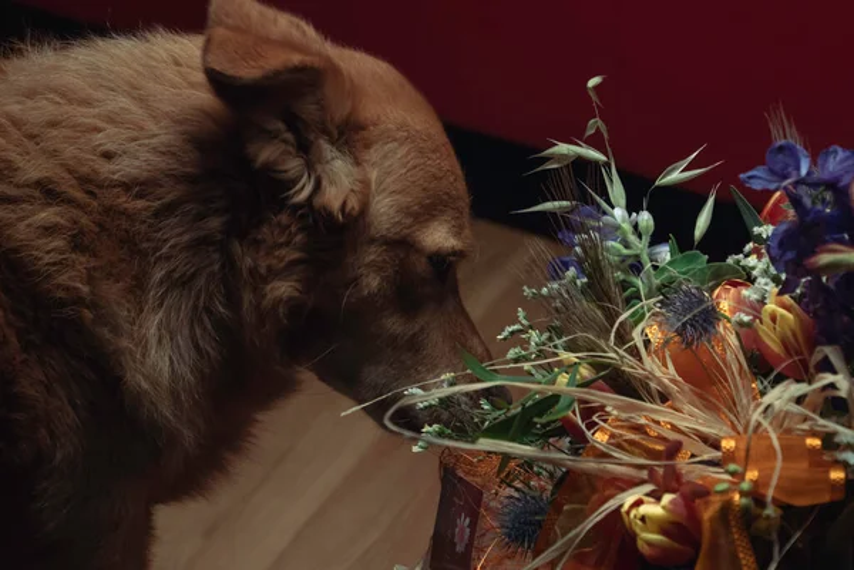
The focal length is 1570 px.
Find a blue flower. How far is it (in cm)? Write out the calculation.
Pixel: (803, 237)
Opposite edges: (775, 268), (827, 210)
Size in the image = √((827 - 775)² + (268 - 210)²) = 78 px
Actual size ≈ 4.4 cm
Distance = focal length · actual size / size in the image = 1570 · 4.4 / 78 = 88.6 cm
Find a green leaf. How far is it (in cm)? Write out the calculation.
Pixel: (520, 421)
Opposite edges: (478, 438), (560, 396)
Size in the image = √((560 - 478)² + (438 - 396)²) = 92 px
Actual size ≈ 5.5 cm
Distance = focal length · actual size / size in the image = 1570 · 5.5 / 92 = 93.9 cm
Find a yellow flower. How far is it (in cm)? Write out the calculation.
Pixel: (786, 337)
Opposite edges: (775, 291), (799, 379)
Size in the image = √((799 - 775)² + (379 - 291)²) = 91 px
Actual size ≈ 5.3 cm
Distance = focal length · actual size / size in the image = 1570 · 5.3 / 91 = 91.4 cm
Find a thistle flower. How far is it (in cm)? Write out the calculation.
Pixel: (689, 314)
Opposite edges: (671, 289), (709, 339)
Size in the image = √((709 - 671)² + (339 - 289)²) = 63 px
Actual size ≈ 3.8 cm
Distance = focal length · actual size / size in the image = 1570 · 3.8 / 63 = 94.7 cm
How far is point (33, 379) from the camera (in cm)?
113.0
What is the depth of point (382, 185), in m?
1.219
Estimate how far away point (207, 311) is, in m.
1.202
